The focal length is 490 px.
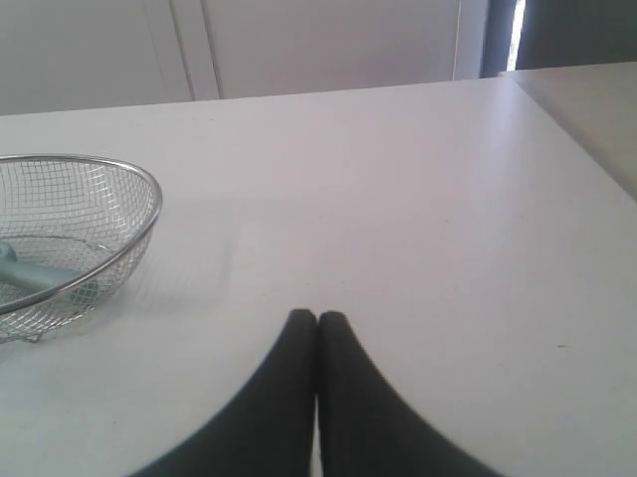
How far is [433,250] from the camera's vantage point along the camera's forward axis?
1.248ft

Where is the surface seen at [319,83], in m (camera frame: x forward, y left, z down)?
(1.004, -0.006, -0.276)

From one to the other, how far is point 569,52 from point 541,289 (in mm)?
714

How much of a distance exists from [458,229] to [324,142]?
209mm

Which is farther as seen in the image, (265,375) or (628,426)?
(628,426)

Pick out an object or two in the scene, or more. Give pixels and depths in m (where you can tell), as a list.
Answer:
- basket [150,213]
- peeler handle [35,277]: 0.364 m

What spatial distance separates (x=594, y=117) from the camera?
0.538 meters

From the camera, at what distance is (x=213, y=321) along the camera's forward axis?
345mm

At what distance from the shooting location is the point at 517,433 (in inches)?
10.08

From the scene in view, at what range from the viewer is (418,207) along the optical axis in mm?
431

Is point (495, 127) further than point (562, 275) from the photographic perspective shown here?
Yes

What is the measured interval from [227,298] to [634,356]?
262mm

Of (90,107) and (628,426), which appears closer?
(628,426)

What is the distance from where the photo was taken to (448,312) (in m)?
0.327

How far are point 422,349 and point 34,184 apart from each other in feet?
1.259

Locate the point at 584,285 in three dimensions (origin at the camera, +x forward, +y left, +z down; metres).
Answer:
(0.334, -0.181, 0.045)

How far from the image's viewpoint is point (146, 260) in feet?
1.347

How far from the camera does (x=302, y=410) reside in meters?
0.076
